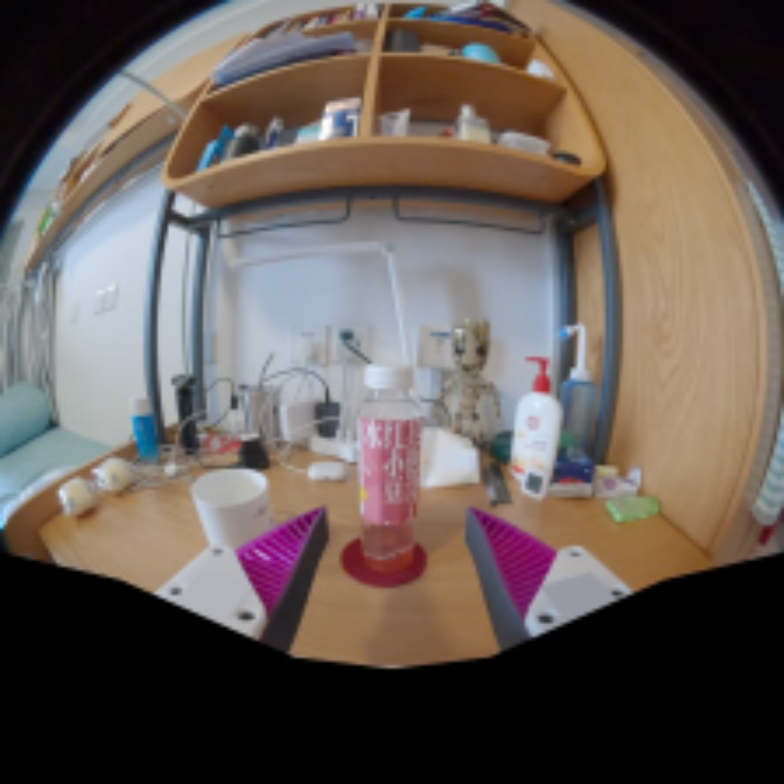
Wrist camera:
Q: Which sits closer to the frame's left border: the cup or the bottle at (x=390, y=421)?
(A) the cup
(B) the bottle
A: (A)
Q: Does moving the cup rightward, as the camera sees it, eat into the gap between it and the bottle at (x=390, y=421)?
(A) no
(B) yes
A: (B)
